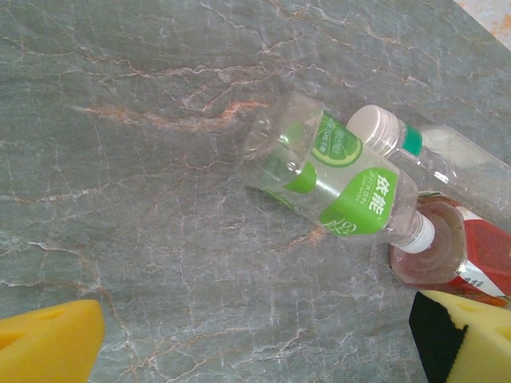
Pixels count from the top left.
Approaching the green-labelled bottle at x=328, y=180 to sweep it apart from the white-capped bottle at x=446, y=159: come at it from the left or right, in camera terms?
Answer:
right
Which direction, right or left in the image, do you nudge the red-labelled bottle at x=446, y=255 to move it nearer the green-labelled bottle at x=328, y=180?
Answer:
left
From which side should air be blown at the white-capped bottle at x=446, y=159 to move it away from the photo's middle, right or left?
Answer:
left
A curtain is raised over the photo from its bottom edge. Which of the green-labelled bottle at x=328, y=180 or the red-labelled bottle at x=446, y=255 gets covered first?
Answer:
the red-labelled bottle
